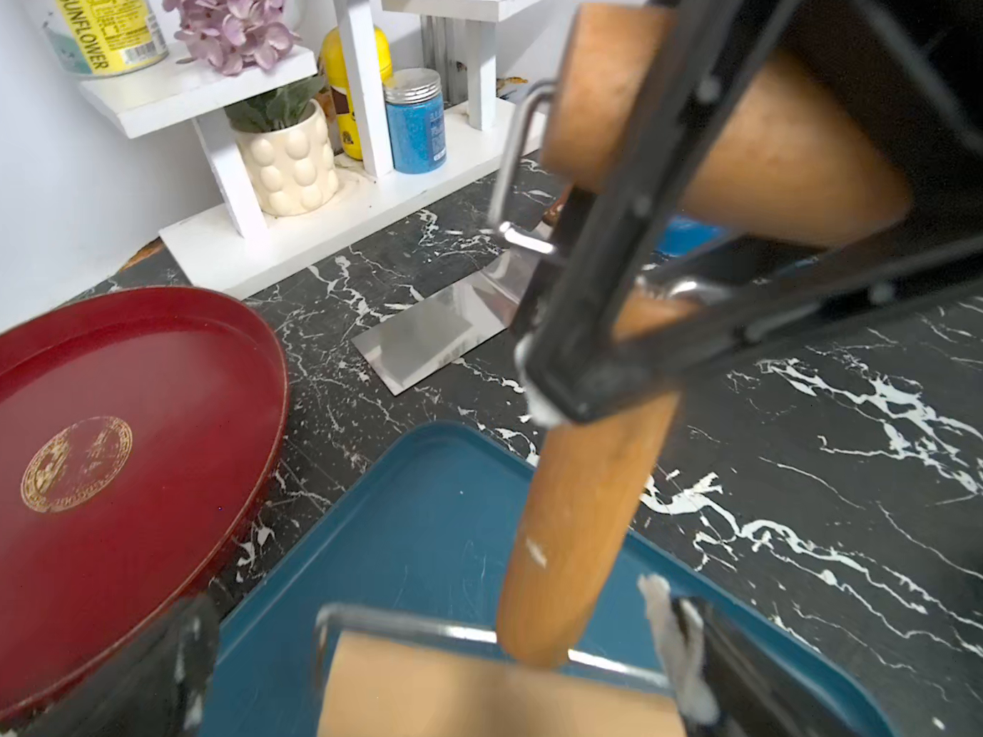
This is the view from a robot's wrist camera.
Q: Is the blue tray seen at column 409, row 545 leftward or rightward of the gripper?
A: Left
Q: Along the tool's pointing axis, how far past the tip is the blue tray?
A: 13.3 centimeters
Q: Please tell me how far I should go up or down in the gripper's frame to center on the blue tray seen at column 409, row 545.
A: Down 12.6 centimeters
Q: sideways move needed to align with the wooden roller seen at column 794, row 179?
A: Right 5.2 centimeters
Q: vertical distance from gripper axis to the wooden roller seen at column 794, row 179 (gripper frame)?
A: Up 7.7 centimeters
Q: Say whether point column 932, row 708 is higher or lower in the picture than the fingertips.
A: Lower
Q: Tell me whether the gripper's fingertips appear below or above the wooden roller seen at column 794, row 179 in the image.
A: Below
